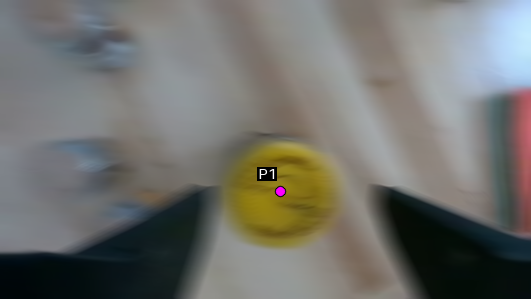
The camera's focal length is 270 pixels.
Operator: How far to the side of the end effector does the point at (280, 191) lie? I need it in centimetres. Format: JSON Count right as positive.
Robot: {"right_cm": -0.6}
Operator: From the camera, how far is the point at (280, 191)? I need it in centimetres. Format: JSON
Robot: {"value_cm": 11.6}
